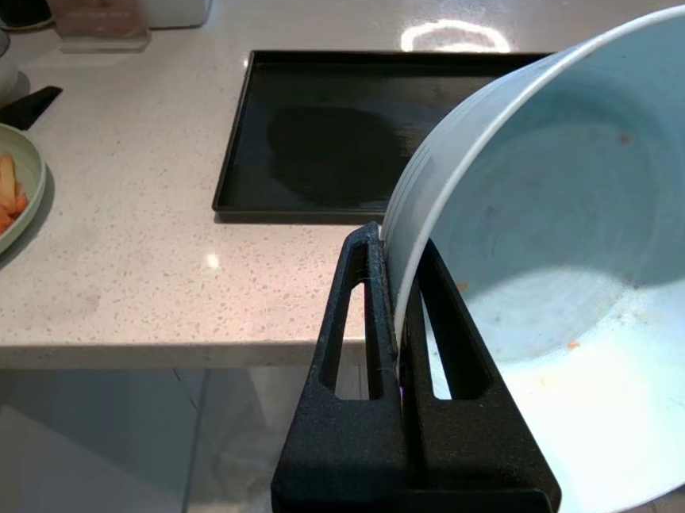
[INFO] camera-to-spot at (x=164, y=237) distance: 16.5 inches
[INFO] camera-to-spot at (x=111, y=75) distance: 22.0 inches
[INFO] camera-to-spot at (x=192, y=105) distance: 20.7 inches
